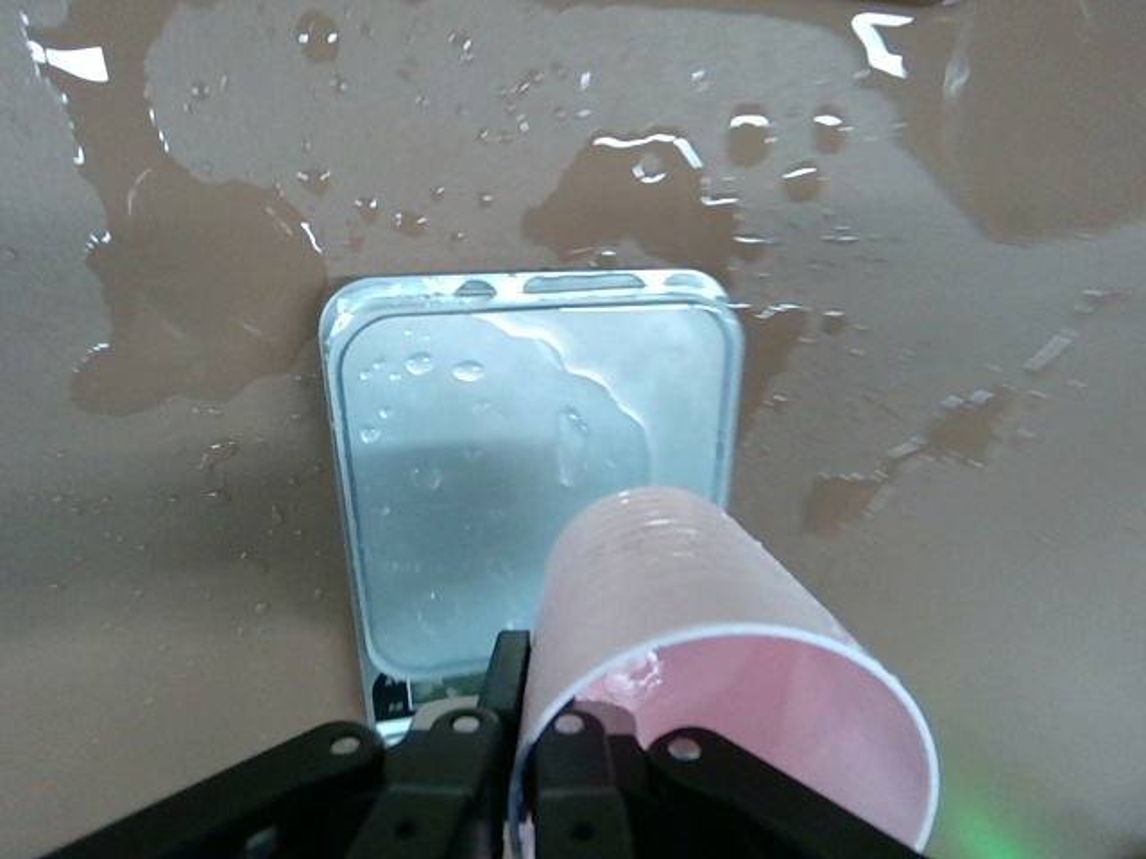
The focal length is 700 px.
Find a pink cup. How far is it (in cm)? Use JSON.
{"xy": [670, 618], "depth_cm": 11.5}
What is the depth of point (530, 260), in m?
0.257
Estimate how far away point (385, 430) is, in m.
0.228
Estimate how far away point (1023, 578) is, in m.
0.391
